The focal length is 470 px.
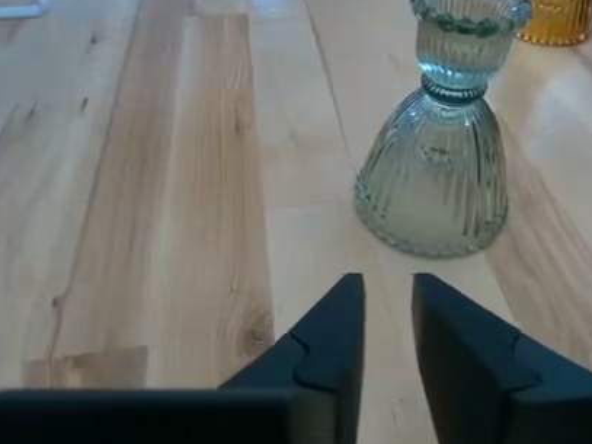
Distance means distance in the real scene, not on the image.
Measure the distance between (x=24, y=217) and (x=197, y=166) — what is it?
3.08 inches

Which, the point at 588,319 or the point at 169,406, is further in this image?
the point at 588,319

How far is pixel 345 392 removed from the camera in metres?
0.065

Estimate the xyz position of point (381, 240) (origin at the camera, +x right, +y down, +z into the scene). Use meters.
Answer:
(0.038, 0.008, 0.203)

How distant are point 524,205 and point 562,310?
0.057 metres

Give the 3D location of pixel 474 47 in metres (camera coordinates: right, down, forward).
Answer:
(0.057, -0.056, 0.144)

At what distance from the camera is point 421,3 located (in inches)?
5.89

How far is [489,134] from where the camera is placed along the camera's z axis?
17.9cm

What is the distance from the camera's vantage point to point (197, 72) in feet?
0.996

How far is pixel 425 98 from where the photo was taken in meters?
0.178

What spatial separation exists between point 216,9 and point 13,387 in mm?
296

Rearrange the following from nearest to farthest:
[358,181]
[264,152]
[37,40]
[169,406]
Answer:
[169,406] → [358,181] → [264,152] → [37,40]

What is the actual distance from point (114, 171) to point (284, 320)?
0.122m

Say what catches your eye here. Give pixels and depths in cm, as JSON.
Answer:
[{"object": "grey-green holder", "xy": [440, 168], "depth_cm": 18.1}]

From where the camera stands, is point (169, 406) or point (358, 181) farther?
point (358, 181)

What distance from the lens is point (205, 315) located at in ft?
0.599

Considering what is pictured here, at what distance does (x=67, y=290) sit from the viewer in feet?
0.635

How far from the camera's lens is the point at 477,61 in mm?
149
